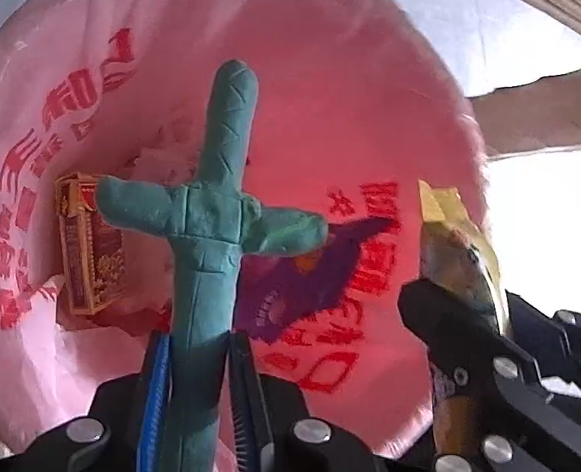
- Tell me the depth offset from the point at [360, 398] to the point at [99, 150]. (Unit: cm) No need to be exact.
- 4 cm
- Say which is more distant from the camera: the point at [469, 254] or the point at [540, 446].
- the point at [469, 254]
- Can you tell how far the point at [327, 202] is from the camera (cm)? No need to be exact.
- 32 cm
